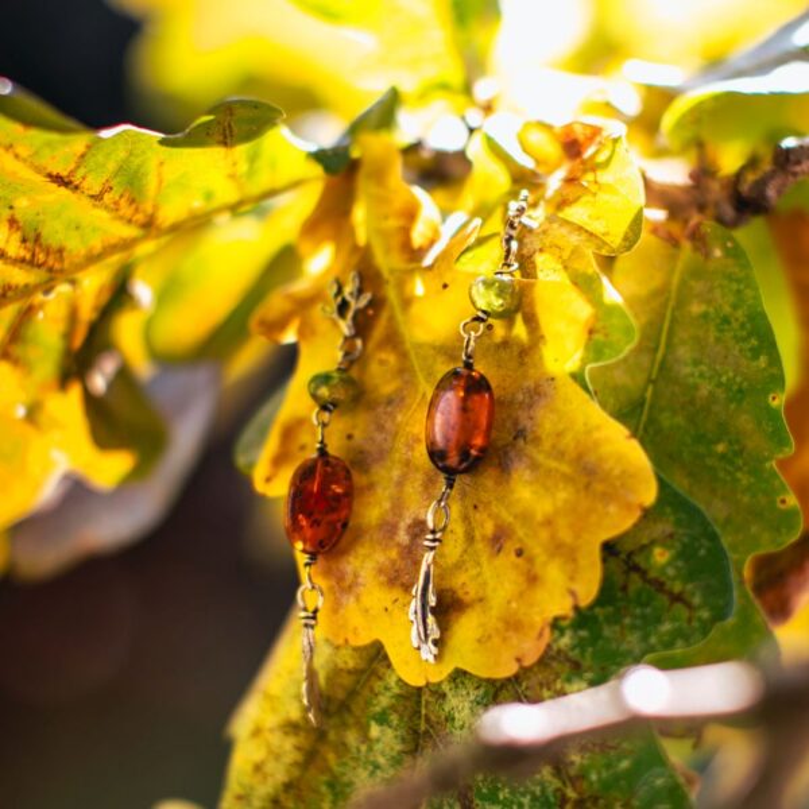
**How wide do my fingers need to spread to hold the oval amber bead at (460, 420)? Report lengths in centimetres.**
about 0.8cm

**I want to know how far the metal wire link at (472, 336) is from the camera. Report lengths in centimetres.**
about 22.4cm

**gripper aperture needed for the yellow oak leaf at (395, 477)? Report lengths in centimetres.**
about 4.5cm

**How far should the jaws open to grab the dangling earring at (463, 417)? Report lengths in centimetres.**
about 0.8cm

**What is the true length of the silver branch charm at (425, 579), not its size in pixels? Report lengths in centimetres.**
about 2.4cm

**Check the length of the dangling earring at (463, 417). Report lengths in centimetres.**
about 6.0cm

